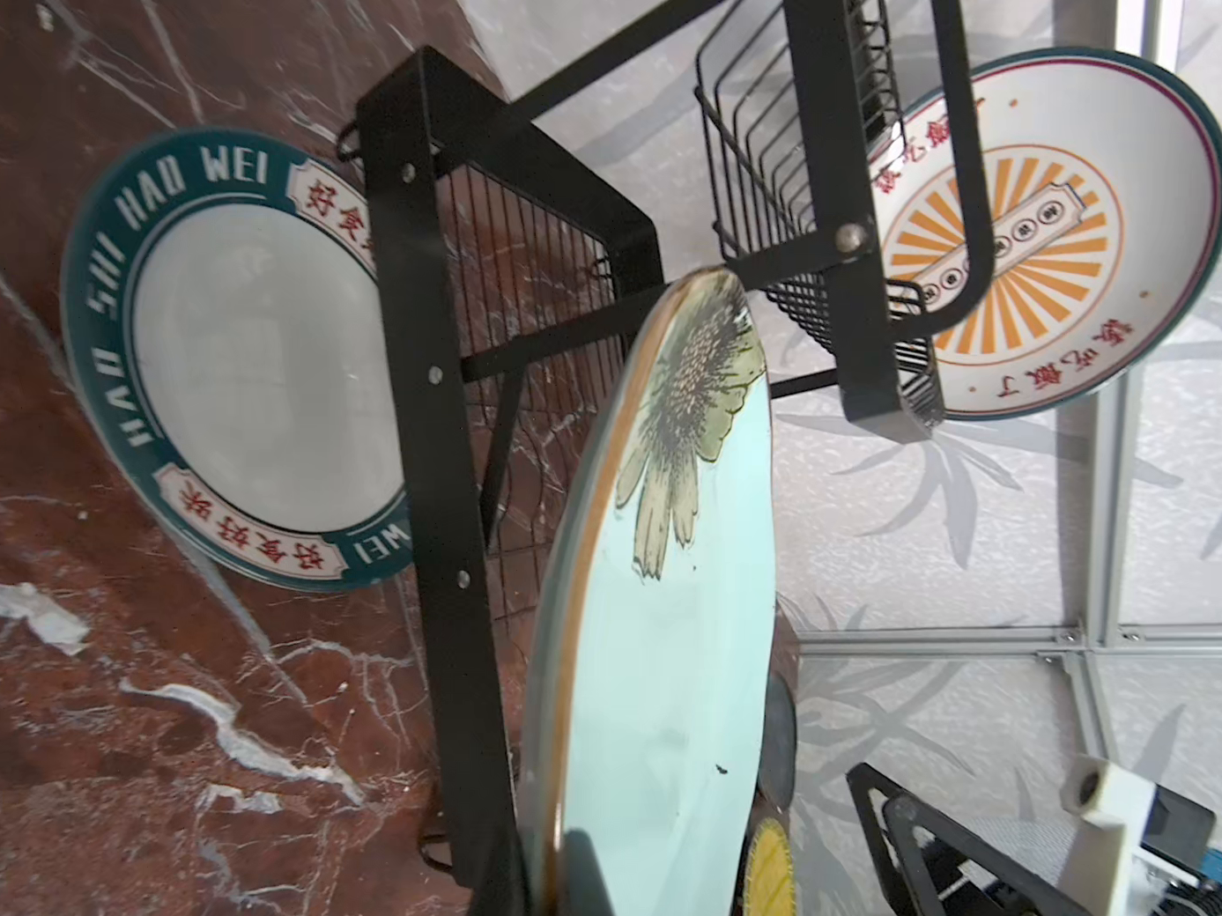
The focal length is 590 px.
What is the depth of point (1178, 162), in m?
0.316
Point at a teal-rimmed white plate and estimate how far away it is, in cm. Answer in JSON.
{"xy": [222, 328], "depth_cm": 26.5}
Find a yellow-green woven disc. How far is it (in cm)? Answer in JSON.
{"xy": [768, 882], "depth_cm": 72.3}
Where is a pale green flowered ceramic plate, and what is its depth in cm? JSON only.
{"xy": [651, 654], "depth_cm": 15.3}
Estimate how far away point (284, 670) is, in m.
0.279
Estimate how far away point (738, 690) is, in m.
0.192
